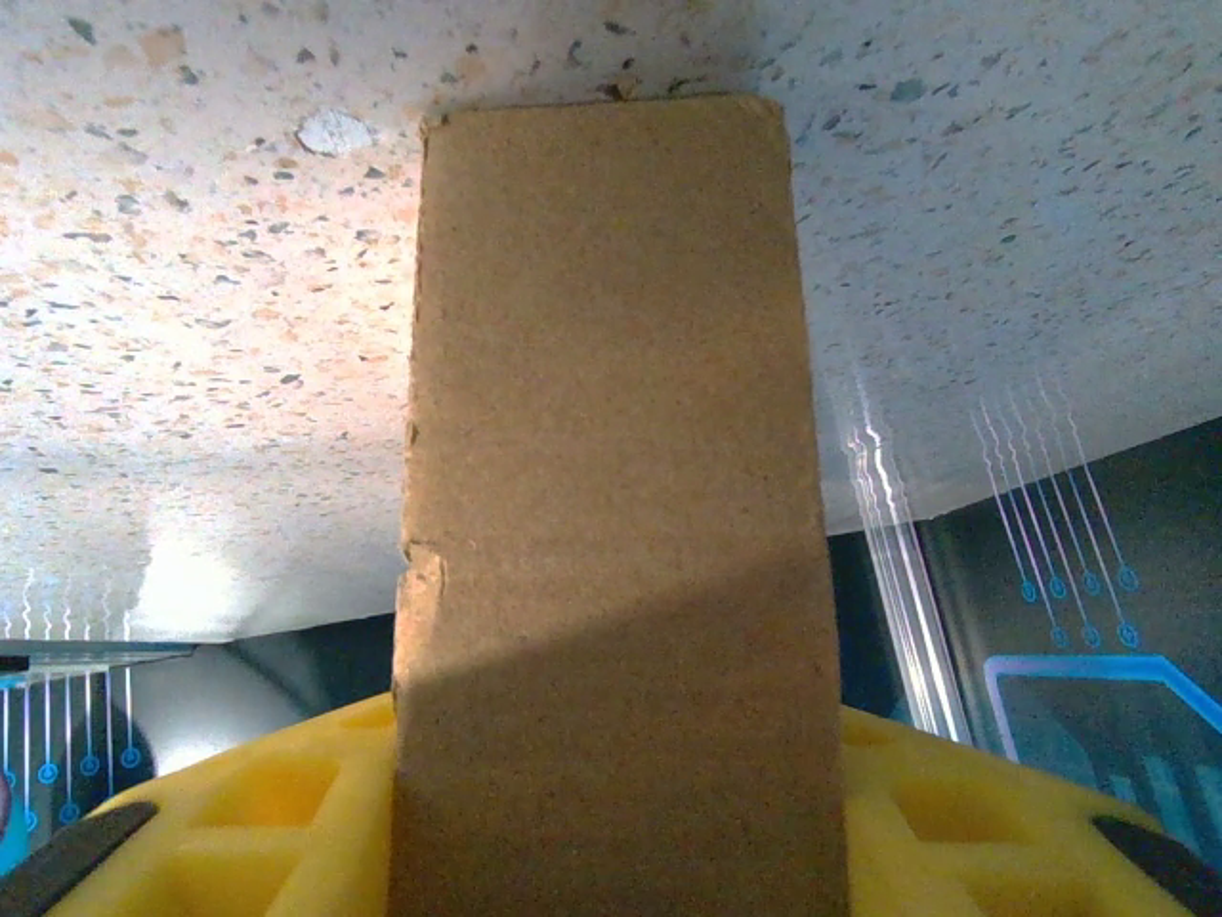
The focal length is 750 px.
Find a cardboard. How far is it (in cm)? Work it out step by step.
Position in the image: (617, 686)
Edge pixels: (405, 508), (817, 505)
Size in pixels = √((817 − 405)² + (508 − 505)²) = 412 px
True size ≈ 3.8 cm
Distance = focal length × true size ÷ size in pixels = 750 × 3.8 ÷ 412 = 6.9 cm
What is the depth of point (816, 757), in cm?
6.3
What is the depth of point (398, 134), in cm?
8.6
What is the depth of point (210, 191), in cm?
9.0
